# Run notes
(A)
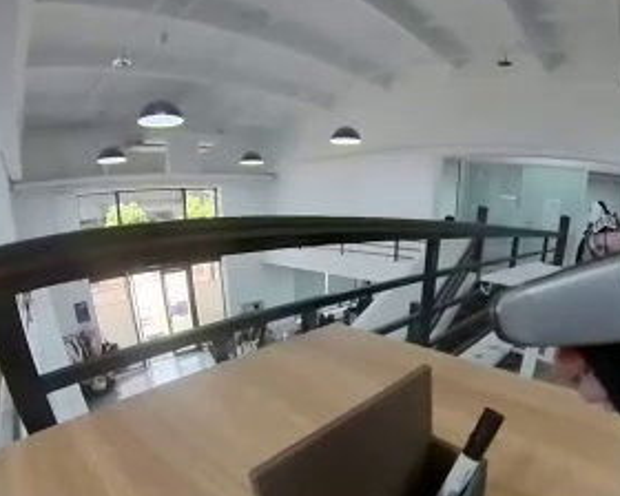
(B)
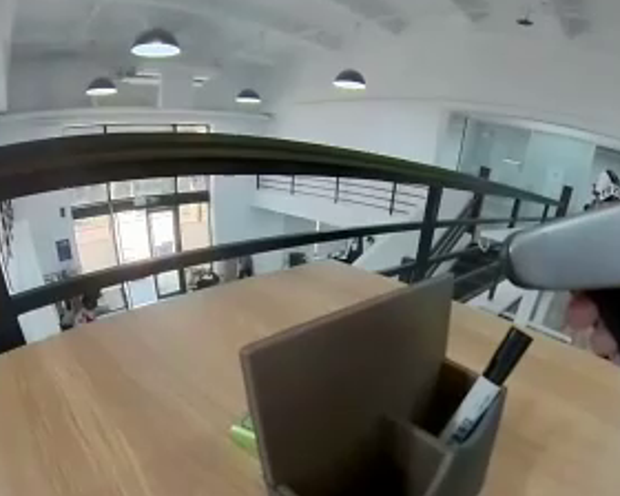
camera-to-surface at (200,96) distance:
6.45 metres
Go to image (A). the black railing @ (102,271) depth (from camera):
0.57 metres
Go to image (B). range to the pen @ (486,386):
0.16 metres
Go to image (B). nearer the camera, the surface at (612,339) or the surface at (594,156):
the surface at (612,339)
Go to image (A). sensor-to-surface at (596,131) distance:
3.92 metres
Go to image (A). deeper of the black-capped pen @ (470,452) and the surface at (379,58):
the surface at (379,58)
